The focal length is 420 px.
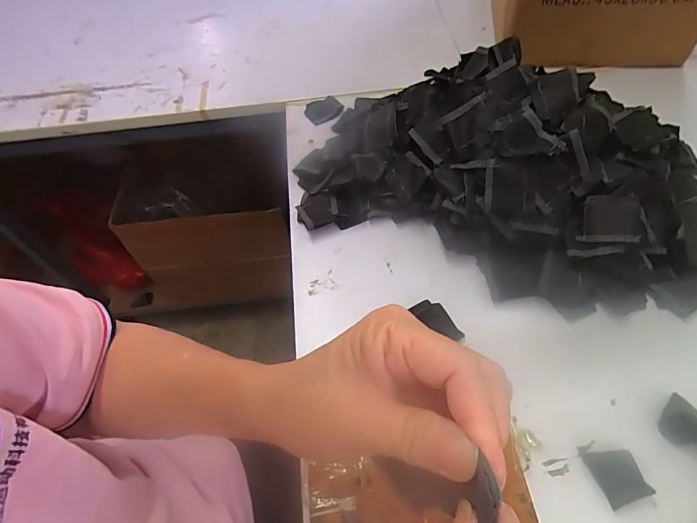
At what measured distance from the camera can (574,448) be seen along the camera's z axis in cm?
34.8

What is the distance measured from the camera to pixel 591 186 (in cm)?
41.9

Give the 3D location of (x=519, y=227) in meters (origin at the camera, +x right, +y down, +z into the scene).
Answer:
(0.172, -0.033, 0.413)

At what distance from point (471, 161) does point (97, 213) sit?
1.199m

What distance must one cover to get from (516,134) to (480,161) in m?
0.041

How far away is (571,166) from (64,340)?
447 mm

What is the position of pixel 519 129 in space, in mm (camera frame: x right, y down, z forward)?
(170, -130, 411)

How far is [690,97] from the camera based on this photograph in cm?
59.7

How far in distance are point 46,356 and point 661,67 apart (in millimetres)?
868

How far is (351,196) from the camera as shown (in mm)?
519

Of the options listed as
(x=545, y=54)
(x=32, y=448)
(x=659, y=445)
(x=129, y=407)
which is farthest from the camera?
(x=545, y=54)

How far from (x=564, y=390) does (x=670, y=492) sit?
0.346 ft

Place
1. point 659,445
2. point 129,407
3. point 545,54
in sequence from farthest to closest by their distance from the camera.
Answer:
point 545,54 → point 659,445 → point 129,407

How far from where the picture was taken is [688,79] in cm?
62.9

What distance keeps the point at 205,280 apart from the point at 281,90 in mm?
545

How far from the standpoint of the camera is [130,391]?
26.2 centimetres

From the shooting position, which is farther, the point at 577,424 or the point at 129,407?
the point at 577,424

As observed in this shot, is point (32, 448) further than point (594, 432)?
No

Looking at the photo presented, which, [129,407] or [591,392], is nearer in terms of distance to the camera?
[129,407]

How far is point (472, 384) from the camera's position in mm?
146

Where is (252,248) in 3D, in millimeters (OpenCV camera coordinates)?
(-234, -30, 1038)

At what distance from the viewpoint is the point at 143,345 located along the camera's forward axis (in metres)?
0.284

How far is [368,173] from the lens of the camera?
1.680 ft
